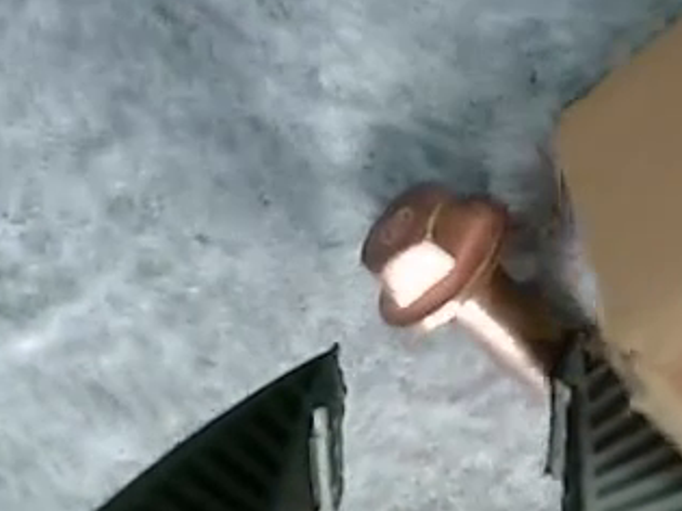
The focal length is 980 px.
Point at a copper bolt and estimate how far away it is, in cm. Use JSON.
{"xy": [434, 247], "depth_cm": 13.0}
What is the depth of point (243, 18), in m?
0.128
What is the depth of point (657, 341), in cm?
9.0
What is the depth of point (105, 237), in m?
0.140
